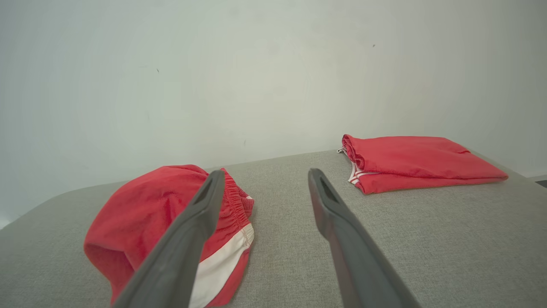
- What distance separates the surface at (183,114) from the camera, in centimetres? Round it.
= 61
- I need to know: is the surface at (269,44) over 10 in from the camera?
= Yes.
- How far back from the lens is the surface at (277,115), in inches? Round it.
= 23
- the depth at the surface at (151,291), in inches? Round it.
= 2
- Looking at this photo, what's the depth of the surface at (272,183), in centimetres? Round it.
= 37
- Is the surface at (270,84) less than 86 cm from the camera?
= Yes.
